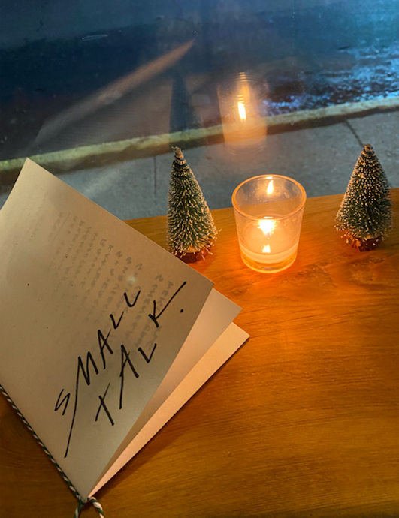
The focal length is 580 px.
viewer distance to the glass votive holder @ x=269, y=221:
40.1 centimetres
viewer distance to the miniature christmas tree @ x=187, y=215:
41.9 centimetres
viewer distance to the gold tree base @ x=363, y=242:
42.4 centimetres
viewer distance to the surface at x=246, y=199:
43.2 centimetres
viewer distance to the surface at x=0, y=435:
36.0 centimetres
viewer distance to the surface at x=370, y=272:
41.4 centimetres
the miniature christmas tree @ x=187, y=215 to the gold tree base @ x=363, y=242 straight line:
13.1 centimetres
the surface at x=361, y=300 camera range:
39.8 centimetres
